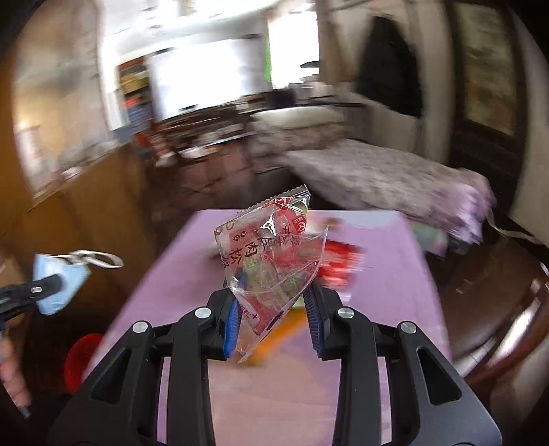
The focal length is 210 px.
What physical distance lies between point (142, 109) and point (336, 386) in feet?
11.316

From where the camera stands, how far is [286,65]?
2.268 meters

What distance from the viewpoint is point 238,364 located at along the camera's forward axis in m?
0.204

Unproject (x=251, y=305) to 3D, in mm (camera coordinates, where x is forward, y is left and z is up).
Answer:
(97, 12, -42)

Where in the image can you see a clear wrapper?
[271, 264]

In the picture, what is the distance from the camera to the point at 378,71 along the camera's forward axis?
852mm

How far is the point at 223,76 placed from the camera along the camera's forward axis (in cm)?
252.8

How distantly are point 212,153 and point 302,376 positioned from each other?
147.0cm

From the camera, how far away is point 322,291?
91mm

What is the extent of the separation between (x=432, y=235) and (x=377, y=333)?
74.7cm

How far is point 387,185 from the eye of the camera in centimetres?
81.1

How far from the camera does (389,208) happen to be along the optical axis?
2.502 feet

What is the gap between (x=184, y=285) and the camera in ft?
1.046

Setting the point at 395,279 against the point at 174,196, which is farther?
the point at 174,196

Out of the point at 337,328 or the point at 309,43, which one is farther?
the point at 309,43

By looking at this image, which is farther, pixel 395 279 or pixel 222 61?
pixel 222 61

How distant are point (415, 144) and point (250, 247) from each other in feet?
5.790

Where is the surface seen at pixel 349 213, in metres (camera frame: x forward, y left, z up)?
(0.437, -0.159, 0.014)
